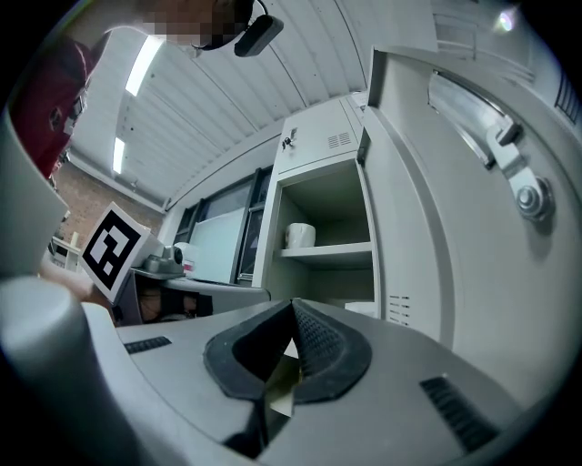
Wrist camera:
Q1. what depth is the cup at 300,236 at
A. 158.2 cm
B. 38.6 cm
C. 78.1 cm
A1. B. 38.6 cm

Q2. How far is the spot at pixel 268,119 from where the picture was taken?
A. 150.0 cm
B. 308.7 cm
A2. A. 150.0 cm

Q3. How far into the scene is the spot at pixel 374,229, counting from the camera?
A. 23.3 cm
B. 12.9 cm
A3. A. 23.3 cm

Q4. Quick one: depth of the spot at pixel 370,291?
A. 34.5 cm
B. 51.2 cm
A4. B. 51.2 cm

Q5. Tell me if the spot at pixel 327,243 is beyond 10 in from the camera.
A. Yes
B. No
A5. A. Yes

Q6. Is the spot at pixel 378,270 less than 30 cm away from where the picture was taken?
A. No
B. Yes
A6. B. Yes

